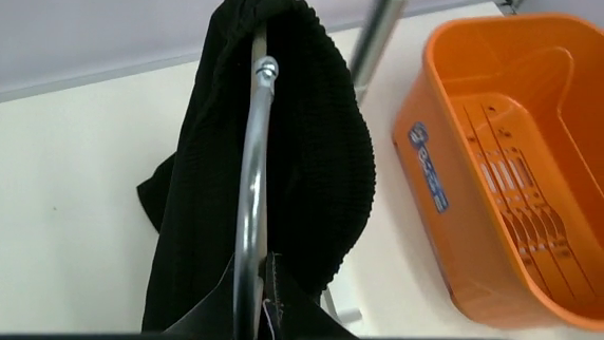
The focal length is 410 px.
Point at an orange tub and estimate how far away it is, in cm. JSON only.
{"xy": [499, 132], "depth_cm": 63.5}
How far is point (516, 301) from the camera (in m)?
0.409
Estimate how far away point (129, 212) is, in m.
0.537
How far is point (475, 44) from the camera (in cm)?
54.9
